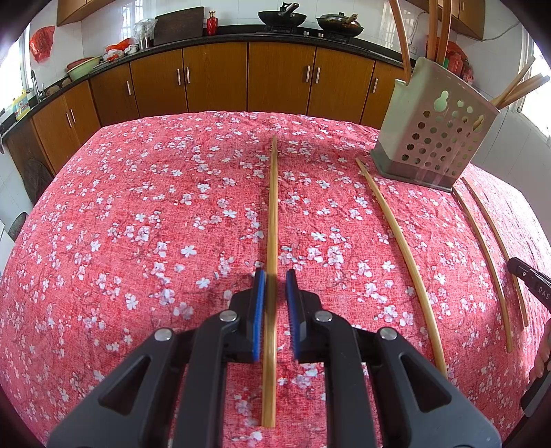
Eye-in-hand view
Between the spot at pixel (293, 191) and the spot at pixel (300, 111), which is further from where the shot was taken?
The spot at pixel (300, 111)
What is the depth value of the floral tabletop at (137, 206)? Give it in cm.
Approx. 16.3 cm
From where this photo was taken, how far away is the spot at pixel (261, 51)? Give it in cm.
Approx. 88.9 cm
